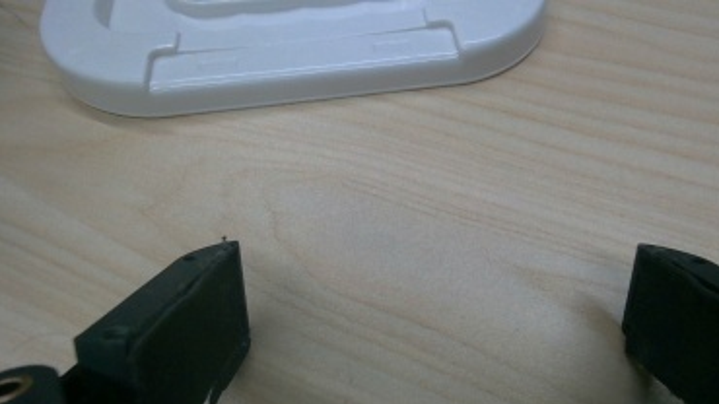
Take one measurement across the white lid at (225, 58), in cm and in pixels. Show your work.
Physical size ≈ 14.3 cm
Edge pixels: (51, 58), (519, 58)
Size in the image = 519 - 51 = 468 px
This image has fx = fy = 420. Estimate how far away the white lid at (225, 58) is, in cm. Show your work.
Depth = focal length × physical size / size in the image = 420 × 14.3 / 468 = 12.8 cm
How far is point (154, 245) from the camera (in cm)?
11.0
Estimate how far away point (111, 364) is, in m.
0.05
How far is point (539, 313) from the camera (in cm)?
10.0
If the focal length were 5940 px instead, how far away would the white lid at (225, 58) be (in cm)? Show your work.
Depth = focal length × physical size / size in the image = 5940 × 14.3 / 468 = 181.5 cm
